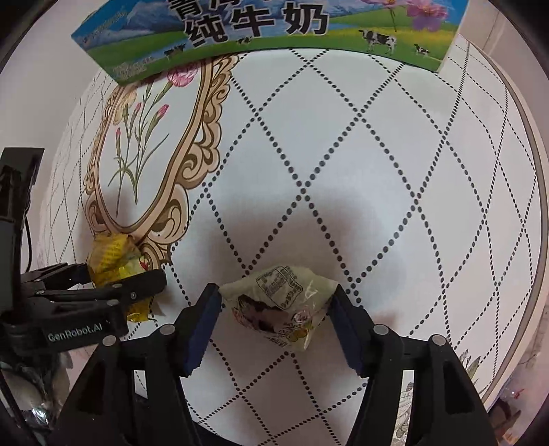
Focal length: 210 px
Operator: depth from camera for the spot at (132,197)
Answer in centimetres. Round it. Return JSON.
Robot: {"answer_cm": 16}
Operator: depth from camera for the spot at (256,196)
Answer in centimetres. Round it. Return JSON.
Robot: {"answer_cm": 12}
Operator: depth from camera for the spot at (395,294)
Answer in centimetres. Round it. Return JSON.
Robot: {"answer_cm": 10}
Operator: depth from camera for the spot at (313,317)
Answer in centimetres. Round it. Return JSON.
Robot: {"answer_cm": 10}
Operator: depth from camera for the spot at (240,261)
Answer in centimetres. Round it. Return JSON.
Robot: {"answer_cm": 13}
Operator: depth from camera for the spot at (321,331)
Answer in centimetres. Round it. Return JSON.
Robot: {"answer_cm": 12}
